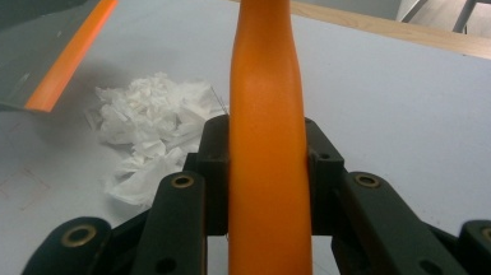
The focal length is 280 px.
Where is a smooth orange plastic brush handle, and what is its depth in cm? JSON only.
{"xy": [269, 201], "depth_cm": 7.5}
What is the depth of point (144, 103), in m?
0.25
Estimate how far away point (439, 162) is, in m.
0.21
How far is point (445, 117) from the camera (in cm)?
23.8
